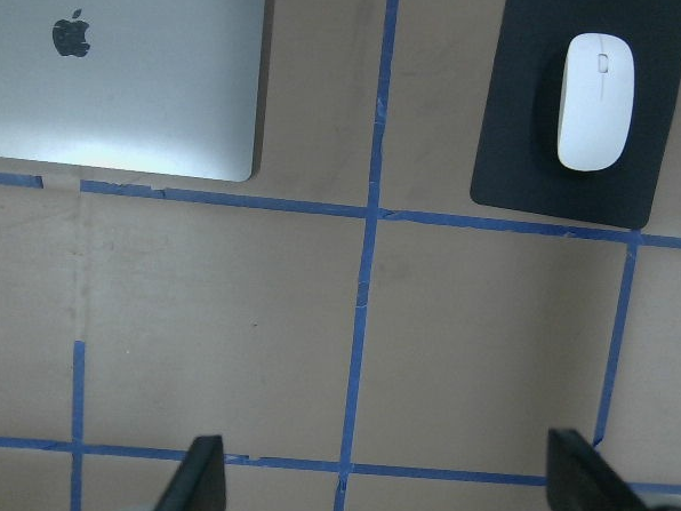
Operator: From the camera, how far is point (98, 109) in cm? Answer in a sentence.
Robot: It's roughly 43.6 cm from the lens.
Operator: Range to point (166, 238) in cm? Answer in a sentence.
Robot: I'd estimate 45.9 cm.
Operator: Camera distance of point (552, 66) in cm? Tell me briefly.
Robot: 44.7 cm or so.
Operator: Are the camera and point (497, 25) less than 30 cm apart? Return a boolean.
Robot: False
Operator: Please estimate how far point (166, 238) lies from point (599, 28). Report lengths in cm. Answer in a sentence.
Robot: That's roughly 41.2 cm.
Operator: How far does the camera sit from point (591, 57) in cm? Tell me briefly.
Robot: Maybe 42.8 cm.
